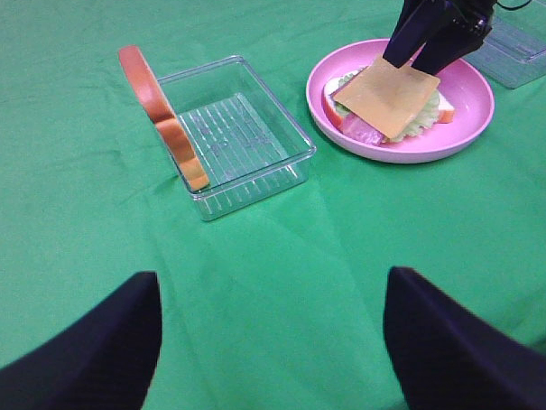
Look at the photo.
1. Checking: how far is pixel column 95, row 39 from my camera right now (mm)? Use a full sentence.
The depth of pixel column 95, row 39 is 668 mm.
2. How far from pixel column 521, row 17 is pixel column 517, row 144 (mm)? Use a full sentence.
The vector from pixel column 517, row 144 to pixel column 521, row 17 has a length of 275 mm.
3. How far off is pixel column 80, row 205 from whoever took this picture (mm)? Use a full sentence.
Pixel column 80, row 205 appears at a camera distance of 465 mm.
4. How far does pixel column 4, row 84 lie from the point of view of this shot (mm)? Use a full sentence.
Pixel column 4, row 84 lies at roughly 604 mm from the camera.
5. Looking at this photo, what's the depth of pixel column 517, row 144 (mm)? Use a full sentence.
The distance between the camera and pixel column 517, row 144 comes out to 496 mm.
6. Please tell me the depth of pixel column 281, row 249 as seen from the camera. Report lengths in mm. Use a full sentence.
Along the camera's viewing axis, pixel column 281, row 249 is 422 mm out.
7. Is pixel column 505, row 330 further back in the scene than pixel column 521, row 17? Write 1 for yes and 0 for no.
0
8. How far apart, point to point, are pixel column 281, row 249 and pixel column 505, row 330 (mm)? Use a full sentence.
The estimated distance from pixel column 505, row 330 to pixel column 281, row 249 is 197 mm.
